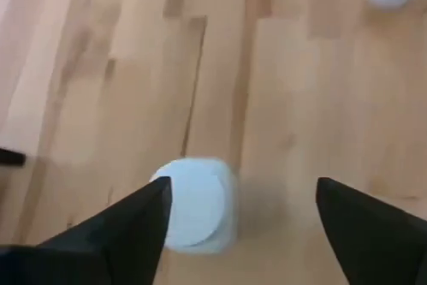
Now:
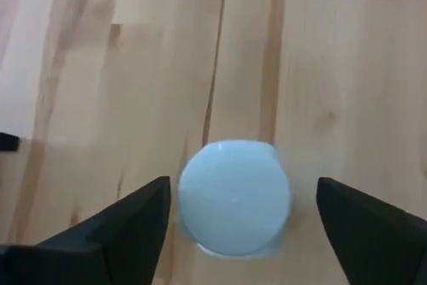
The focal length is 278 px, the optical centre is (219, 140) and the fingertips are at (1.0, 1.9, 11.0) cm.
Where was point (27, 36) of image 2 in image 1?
[37, 67]
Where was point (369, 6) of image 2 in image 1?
[324, 47]
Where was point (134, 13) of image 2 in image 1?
[128, 50]
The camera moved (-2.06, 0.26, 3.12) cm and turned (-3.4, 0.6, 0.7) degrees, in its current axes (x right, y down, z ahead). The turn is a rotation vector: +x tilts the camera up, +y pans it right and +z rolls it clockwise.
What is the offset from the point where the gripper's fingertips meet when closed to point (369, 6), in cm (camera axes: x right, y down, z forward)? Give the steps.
In image 1: (324, 47)
Lens distortion: small
Without the rotation = (324, 47) rotated by (3.4, -0.6, -0.7) degrees = (322, 27)
Parallax in x = 322 - 369 = -47 px
Pixels from centre = 322 - 219 = 103 px
Depth = (focal length · move right - pixels from centre · move ahead) / parallax = (278 · (-2.06) - 103 · 3.12) / (-47) = (-572.68 - 321.36) / (-47) = -894.04 / (-47) = 19.0 cm
Right of the camera = (x - centre x) · depth / focal length = (369 - 219) · 19.0 / 278 = 10.3 cm
Down from the camera = (y - centre y) · depth / focal length = (6 - 140) · 19.0 / 278 = -9.2 cm
From the fingertips = (right, down, depth) - fingertips = (10.3, -9.2, 19.0) - (1.0, 1.9, 11.0) = (9.3, -11.1, 8.0) cm
Would the fingertips close on that exact spot? no
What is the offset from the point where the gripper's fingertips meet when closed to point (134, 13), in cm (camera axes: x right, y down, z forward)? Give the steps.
In image 1: (128, 50)
Lens distortion: small
Without the rotation = (128, 50) rotated by (3.4, -0.6, -0.7) degrees = (122, 32)
Parallax in y = 32 - 13 = 19 px
Pixels from centre = 32 - 140 = -108 px
Depth = (focal length · move down - pixels from centre · move ahead) / parallax = (278 · 0.26 - (-108) · 3.12) / 19 = (72.28 - (-336.96)) / 19 = 409.24 / 19 = 21.5 cm
Right of the camera = (x - centre x) · depth / focal length = (134 - 219) · 21.5 / 278 = -6.6 cm
Down from the camera = (y - centre y) · depth / focal length = (13 - 140) · 21.5 / 278 = -9.8 cm
From the fingertips = (right, down, depth) - fingertips = (-6.6, -9.8, 21.5) - (1.0, 1.9, 11.0) = (-7.6, -11.7, 10.5) cm
Would the fingertips close on that exact spot? no
